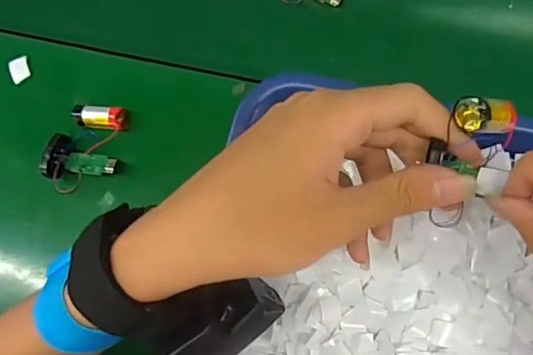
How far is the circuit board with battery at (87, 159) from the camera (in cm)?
36.8
